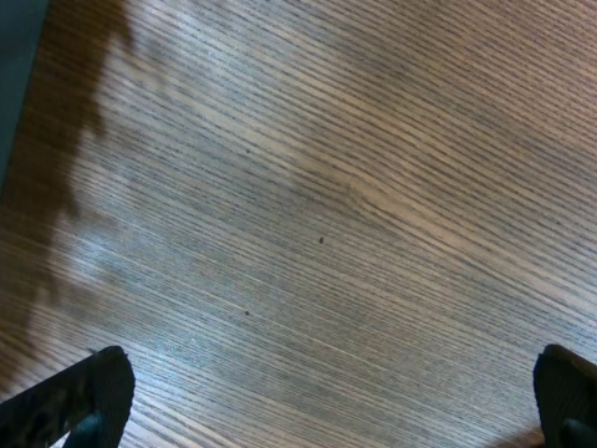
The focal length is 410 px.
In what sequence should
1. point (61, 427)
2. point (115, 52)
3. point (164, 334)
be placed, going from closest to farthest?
point (61, 427)
point (115, 52)
point (164, 334)

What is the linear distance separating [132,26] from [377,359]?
0.165 m

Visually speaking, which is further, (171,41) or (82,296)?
(82,296)

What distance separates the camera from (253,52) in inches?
6.07

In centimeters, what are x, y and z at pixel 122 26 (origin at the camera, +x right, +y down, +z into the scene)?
(-6.7, -7.6, 16.1)

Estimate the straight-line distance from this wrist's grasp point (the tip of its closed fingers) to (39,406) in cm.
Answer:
5.7

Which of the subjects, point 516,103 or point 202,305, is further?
point 202,305

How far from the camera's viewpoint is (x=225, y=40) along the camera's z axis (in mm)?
155

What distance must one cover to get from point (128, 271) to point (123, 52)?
0.089 metres

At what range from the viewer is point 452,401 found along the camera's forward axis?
0.167 metres

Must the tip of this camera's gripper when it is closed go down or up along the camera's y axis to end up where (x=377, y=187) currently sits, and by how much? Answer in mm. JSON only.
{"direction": "up", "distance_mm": 48}

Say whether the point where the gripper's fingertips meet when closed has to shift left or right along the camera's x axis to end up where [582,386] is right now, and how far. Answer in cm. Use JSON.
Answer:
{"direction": "right", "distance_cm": 4.7}

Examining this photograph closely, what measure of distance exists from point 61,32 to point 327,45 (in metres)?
0.105

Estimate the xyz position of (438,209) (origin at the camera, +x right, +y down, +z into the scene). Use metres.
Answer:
(0.055, -0.006, 0.153)

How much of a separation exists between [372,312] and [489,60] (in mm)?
107

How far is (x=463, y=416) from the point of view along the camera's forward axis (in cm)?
16.8

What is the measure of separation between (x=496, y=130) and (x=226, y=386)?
156 mm

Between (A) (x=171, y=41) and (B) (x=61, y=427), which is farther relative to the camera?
(A) (x=171, y=41)

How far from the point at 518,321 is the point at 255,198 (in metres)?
0.117

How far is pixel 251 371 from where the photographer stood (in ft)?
0.593

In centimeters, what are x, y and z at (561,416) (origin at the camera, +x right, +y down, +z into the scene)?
(5.6, 4.1, 8.0)

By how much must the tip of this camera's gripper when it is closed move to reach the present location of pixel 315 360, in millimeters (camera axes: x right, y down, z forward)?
(-1, 25, 80)

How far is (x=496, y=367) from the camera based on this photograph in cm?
16.1

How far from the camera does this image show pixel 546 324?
15.4 centimetres

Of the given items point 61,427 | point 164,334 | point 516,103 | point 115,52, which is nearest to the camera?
point 61,427

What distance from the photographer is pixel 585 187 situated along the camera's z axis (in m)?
0.142

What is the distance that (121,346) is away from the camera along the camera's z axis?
190 mm
